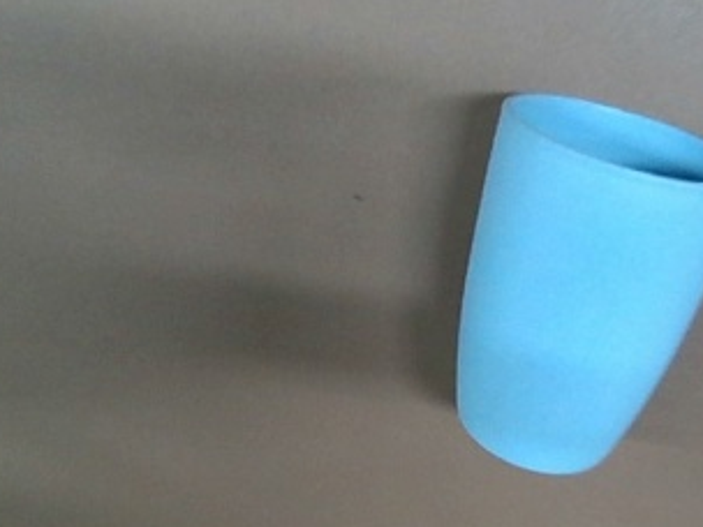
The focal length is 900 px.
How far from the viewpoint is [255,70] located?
0.287m

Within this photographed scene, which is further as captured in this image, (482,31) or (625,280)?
(482,31)

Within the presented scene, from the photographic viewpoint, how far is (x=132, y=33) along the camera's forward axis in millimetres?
290

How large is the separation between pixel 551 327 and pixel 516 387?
24mm

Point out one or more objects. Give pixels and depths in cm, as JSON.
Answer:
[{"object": "cup", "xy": [595, 287], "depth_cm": 23.5}]

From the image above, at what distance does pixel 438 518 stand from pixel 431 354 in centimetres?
6.5

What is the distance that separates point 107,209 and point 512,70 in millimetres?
140

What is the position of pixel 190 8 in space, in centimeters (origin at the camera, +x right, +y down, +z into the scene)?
(-4.8, -7.8, 28.4)

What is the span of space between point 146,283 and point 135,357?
0.028 metres

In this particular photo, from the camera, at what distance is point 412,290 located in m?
0.301

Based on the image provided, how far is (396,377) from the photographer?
0.312 m

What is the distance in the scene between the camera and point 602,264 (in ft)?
0.762

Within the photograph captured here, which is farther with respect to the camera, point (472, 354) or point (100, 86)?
point (100, 86)

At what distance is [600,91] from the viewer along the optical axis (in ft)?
0.890

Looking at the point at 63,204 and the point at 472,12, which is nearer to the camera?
the point at 472,12

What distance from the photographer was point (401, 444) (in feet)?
1.047

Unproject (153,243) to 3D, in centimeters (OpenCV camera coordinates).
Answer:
(-6.4, -0.6, 31.0)

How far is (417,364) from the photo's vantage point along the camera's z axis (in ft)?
1.014
